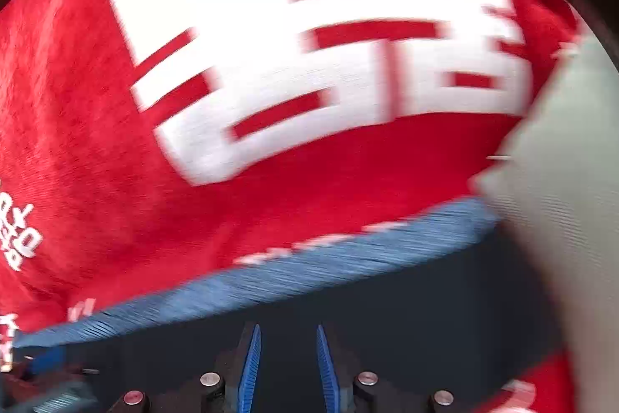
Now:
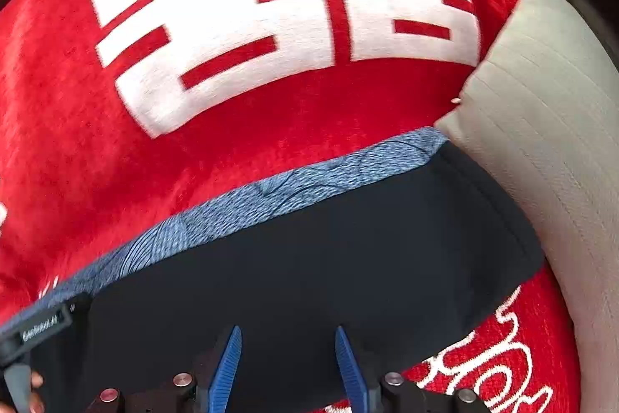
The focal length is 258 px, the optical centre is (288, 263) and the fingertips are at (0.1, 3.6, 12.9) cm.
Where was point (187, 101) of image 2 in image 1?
[234, 153]
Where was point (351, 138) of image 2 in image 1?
[394, 198]
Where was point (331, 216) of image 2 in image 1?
[372, 292]
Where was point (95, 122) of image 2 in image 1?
[135, 166]
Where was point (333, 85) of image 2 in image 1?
[380, 141]
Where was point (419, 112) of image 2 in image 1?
[462, 169]
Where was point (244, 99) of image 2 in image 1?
[293, 153]
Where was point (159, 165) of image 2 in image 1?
[204, 211]
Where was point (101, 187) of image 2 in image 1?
[142, 228]
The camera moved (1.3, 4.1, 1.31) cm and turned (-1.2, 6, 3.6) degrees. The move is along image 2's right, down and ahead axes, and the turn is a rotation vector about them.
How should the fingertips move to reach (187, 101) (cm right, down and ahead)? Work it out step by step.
Same point in image 1: (234, 153)
Lens distortion: too large to triangulate
Estimated depth ≈ 15.5 cm
Right of the camera ≈ -7.6 cm
Down from the camera ≈ -12.3 cm
From the fingertips = (right, down, depth) − fingertips = (-7.6, -12.3, 15.5) − (0.1, 3.6, 12.9) = (-7.7, -15.9, 2.6) cm
Would closing now pinch that exact spot? no
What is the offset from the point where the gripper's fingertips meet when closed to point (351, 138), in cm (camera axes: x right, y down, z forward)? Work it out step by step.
Same point in image 1: (394, 198)
Lens distortion: too large to triangulate
Estimated depth ≈ 20.6 cm
Right of the camera ≈ 5.6 cm
Down from the camera ≈ -11.2 cm
From the fingertips = (right, down, depth) − fingertips = (5.6, -11.2, 20.6) − (0.1, 3.6, 12.9) = (5.5, -14.8, 7.7) cm
Would closing now pinch that exact spot? no
